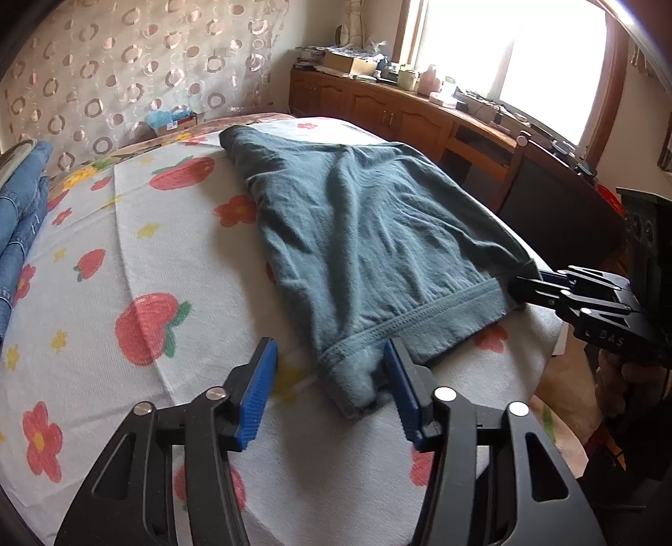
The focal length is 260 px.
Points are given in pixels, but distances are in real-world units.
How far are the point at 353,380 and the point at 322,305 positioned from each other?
0.141ft

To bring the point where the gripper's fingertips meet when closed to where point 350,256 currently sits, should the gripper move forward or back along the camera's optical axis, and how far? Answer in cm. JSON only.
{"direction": "forward", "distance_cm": 2.5}

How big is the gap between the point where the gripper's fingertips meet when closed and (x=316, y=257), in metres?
0.058

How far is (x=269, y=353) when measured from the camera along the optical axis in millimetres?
105

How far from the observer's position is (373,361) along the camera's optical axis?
0.117 meters

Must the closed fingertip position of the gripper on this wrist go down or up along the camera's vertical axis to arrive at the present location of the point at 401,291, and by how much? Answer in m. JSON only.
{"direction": "up", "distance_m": 0.030}

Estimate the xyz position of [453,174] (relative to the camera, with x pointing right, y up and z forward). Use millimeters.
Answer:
(701, 611, 1255)

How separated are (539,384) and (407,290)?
12.0cm

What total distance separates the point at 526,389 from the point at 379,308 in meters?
0.116

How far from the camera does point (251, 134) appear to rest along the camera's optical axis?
0.243m

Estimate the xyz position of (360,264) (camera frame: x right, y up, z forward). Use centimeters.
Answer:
(1.9, 1.1, 15.6)

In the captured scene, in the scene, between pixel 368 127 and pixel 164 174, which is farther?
pixel 368 127

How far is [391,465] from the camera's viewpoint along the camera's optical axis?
0.094 meters

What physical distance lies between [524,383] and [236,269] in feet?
0.664

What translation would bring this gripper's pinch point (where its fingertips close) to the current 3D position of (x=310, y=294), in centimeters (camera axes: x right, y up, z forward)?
(-1.0, 2.9, 0.6)

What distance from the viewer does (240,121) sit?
1.093 meters

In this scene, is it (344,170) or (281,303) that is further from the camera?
(344,170)

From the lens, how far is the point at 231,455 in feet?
0.291

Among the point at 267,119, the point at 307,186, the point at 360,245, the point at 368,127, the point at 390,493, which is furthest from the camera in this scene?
the point at 368,127

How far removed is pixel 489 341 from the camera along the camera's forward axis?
144 mm

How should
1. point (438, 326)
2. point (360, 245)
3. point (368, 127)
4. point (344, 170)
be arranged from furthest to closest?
1. point (368, 127)
2. point (344, 170)
3. point (360, 245)
4. point (438, 326)

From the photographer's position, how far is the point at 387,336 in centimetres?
12.7

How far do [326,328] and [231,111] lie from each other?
2.067m

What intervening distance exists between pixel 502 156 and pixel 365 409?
1.240 m

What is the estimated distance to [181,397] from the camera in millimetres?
101

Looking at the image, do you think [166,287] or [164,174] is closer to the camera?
[166,287]

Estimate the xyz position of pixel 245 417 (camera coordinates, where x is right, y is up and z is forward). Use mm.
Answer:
(-26, -41, 69)
